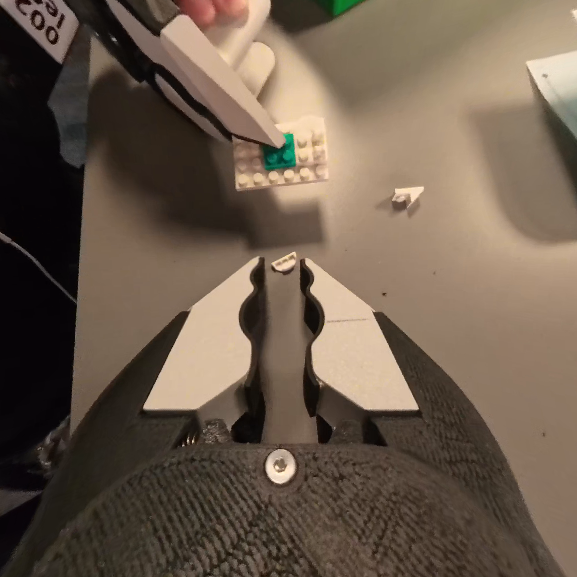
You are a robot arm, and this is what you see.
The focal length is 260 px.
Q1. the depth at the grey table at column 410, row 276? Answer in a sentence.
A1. The distance between the lens and the grey table at column 410, row 276 is 15.0cm.

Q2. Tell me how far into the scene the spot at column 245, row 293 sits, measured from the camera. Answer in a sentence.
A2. From where the picture was taken, the spot at column 245, row 293 is about 10.4cm away.

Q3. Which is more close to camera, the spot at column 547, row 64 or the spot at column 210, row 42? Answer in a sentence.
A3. Comparing how far the spot at column 547, row 64 and the spot at column 210, row 42 are from the camera, the nearer is the spot at column 210, row 42.

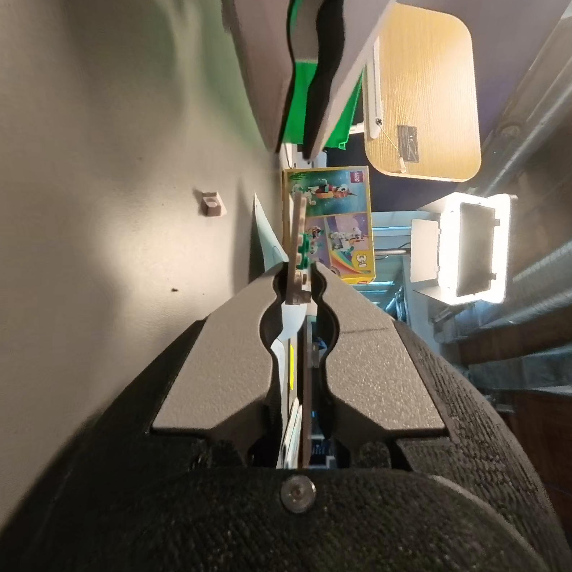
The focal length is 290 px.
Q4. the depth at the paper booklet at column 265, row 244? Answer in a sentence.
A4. The distance between the lens and the paper booklet at column 265, row 244 is 27.4cm.

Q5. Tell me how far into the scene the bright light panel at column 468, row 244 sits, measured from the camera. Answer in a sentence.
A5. From where the picture was taken, the bright light panel at column 468, row 244 is about 52.9cm away.

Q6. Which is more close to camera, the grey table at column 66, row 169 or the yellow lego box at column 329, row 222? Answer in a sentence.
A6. Comparing how far the grey table at column 66, row 169 and the yellow lego box at column 329, row 222 are from the camera, the nearer is the grey table.

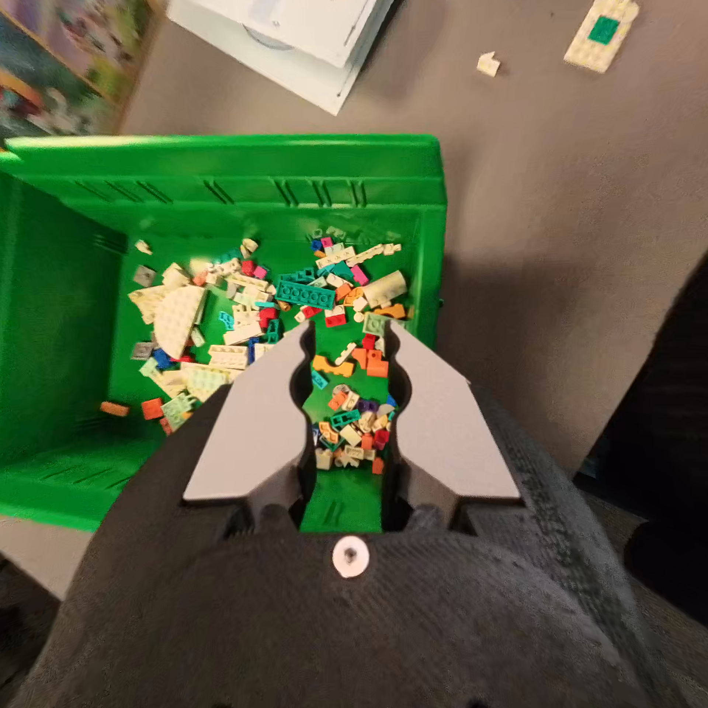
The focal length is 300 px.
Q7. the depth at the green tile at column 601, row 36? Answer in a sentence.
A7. The distance between the lens and the green tile at column 601, row 36 is 22.5cm.

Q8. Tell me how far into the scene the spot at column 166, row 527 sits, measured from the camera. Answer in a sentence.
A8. From where the picture was taken, the spot at column 166, row 527 is about 5.8cm away.

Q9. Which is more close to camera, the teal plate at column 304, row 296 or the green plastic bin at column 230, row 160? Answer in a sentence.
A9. Comparing how far the teal plate at column 304, row 296 and the green plastic bin at column 230, row 160 are from the camera, the nearer is the green plastic bin.

